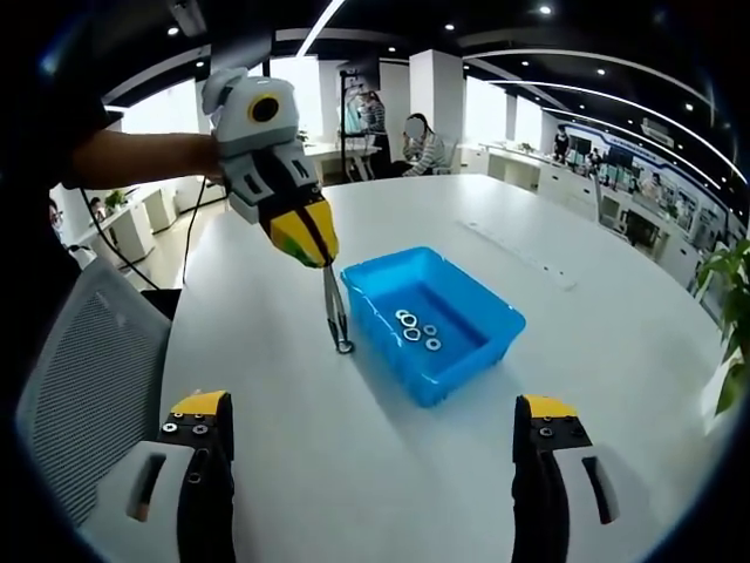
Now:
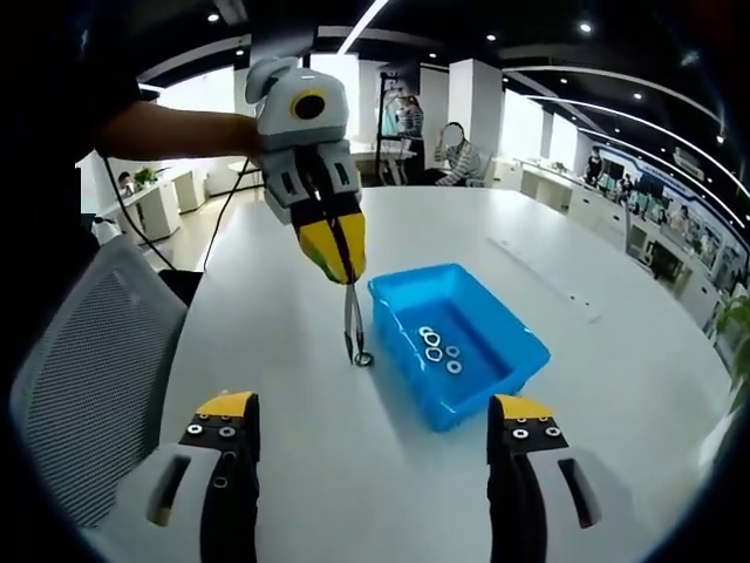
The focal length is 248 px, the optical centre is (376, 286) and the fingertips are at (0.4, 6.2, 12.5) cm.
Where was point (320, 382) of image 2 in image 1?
[305, 375]
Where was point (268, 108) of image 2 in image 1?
[226, 116]
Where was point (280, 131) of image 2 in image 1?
[239, 137]
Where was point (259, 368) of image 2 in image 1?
[243, 372]
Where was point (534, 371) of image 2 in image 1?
[511, 338]
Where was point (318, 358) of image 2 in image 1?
[299, 354]
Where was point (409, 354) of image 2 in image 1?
[387, 336]
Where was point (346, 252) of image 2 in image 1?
[318, 235]
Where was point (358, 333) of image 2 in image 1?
[341, 318]
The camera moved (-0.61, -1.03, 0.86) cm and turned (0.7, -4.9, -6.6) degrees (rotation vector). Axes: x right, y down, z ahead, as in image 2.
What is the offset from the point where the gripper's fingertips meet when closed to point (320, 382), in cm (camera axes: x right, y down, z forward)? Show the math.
Match in image 1: (305, 375)
Lens distortion: too large to triangulate
Depth by eye ≈ 21.8 cm
Right of the camera ≈ -5.3 cm
Down from the camera ≈ 9.1 cm
Offset = (right, down, depth) - fingertips = (-5.3, 9.1, 21.8) - (0.4, 6.2, 12.5) = (-5.7, 2.9, 9.3) cm
Between the fingers? no
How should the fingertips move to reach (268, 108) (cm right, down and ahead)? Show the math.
Match in image 1: (226, 116)
Lens distortion: too large to triangulate
Depth by eye ≈ 13.6 cm
Right of the camera ≈ -8.0 cm
Down from the camera ≈ -13.2 cm
Offset = (right, down, depth) - fingertips = (-8.0, -13.2, 13.6) - (0.4, 6.2, 12.5) = (-8.4, -19.4, 1.1) cm
Between the fingers? no
